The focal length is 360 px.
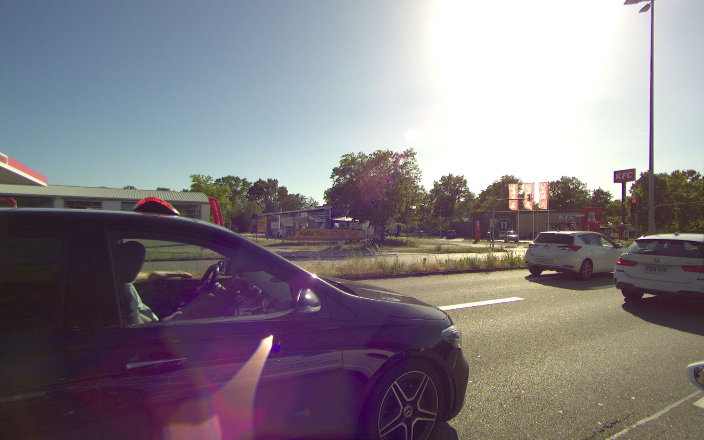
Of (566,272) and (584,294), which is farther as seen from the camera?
(566,272)

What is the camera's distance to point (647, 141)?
20.6 meters

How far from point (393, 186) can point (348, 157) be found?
477cm

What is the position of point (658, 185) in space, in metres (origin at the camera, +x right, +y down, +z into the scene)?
(47.78, -5.57, 56.74)

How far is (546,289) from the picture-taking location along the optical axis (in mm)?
8480

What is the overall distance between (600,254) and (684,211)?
73525 millimetres

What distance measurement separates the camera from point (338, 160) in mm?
32738

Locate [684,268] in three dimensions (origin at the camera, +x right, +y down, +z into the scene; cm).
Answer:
(594, 79, 651)

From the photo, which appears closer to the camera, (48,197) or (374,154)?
(374,154)

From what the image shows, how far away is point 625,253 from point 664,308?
1.12m

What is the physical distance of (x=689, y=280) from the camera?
20.9ft

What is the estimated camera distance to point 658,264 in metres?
6.69

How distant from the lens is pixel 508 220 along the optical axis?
74.9 m

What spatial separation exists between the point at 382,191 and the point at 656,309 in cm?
2438

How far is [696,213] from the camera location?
6430cm

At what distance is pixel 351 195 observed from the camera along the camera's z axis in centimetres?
3003

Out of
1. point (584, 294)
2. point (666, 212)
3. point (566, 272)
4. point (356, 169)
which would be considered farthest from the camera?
point (666, 212)

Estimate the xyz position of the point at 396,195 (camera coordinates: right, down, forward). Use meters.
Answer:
(3.51, -2.16, 30.61)

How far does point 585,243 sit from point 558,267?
108 centimetres

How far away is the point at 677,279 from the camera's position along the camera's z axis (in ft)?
21.3

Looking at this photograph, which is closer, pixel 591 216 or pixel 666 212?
pixel 666 212

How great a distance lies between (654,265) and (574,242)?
4005 millimetres

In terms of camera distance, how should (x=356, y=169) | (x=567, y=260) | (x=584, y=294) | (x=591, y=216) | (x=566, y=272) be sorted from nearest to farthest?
(x=584, y=294)
(x=567, y=260)
(x=566, y=272)
(x=356, y=169)
(x=591, y=216)
